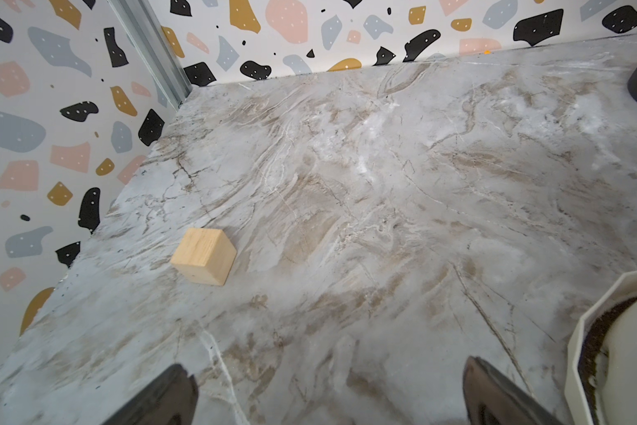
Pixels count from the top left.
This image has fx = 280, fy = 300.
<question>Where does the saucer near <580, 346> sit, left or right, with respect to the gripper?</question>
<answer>Right.</answer>
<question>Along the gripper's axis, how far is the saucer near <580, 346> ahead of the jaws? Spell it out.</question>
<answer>Thirty-six millimetres.</answer>
